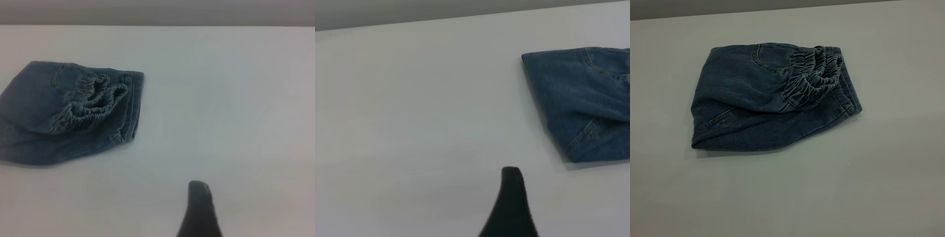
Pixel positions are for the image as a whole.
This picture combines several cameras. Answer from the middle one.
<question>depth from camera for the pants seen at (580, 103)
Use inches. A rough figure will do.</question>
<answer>20 inches, roughly.</answer>
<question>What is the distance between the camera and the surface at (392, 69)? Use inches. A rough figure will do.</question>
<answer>It's roughly 24 inches from the lens.</answer>
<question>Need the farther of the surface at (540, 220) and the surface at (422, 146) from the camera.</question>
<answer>That would be the surface at (422, 146).</answer>
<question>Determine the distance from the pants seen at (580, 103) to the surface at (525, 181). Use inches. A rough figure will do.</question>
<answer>Roughly 6 inches in a straight line.</answer>
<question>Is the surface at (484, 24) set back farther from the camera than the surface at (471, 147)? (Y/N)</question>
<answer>Y</answer>
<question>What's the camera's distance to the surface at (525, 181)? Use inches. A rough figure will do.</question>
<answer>I'd estimate 19 inches.</answer>
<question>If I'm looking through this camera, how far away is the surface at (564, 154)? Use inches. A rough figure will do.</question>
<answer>Maybe 20 inches.</answer>
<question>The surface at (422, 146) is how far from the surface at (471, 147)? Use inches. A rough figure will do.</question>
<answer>About 3 inches, straight-line.</answer>
